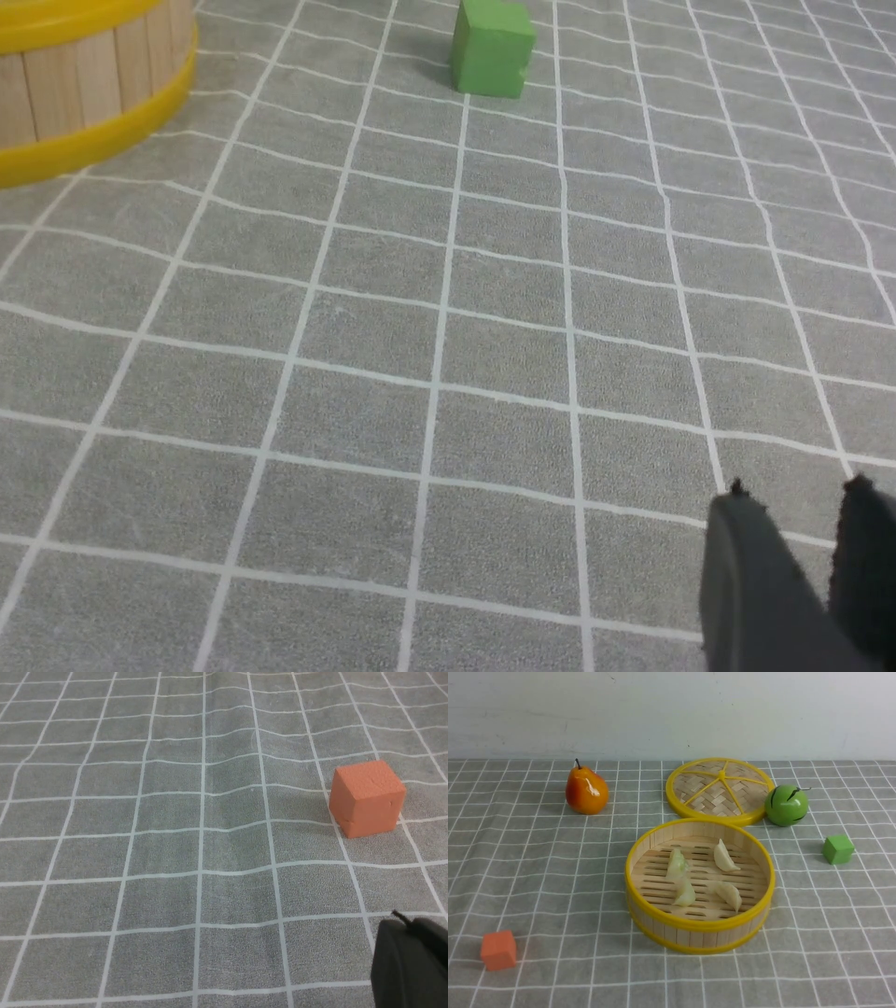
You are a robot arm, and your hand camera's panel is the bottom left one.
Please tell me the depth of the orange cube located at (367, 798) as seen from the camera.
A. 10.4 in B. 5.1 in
A
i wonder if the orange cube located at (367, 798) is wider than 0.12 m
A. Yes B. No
B
